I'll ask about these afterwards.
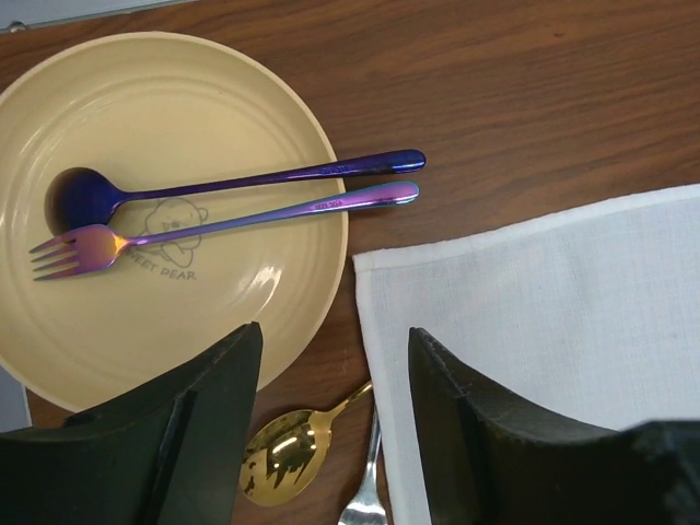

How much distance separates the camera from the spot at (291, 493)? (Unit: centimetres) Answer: 21.7 centimeters
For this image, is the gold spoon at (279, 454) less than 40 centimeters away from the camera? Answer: Yes
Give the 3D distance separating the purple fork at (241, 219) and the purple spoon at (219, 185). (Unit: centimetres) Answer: 2.1 centimeters
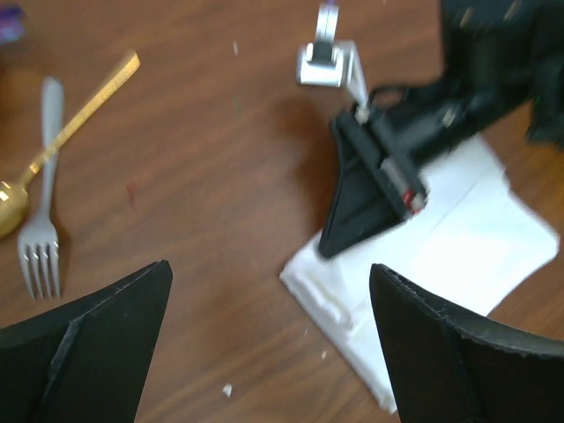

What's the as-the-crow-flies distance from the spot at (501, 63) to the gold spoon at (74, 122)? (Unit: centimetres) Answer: 34.2 centimeters
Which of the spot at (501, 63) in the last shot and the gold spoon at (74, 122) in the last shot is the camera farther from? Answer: The gold spoon at (74, 122) in the last shot
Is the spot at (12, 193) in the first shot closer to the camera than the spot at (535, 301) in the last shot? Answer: Yes
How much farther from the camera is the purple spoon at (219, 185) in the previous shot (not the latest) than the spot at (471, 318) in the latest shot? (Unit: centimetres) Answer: 13.0 centimeters
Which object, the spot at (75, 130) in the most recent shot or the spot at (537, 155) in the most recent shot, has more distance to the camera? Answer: The spot at (537, 155) in the most recent shot
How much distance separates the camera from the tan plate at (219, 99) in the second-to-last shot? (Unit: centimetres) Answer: 23.5 centimeters
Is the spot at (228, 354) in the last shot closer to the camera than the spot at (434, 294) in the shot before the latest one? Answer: No
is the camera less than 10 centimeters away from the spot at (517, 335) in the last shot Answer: Yes
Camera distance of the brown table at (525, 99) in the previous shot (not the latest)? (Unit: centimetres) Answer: 25.4 centimeters
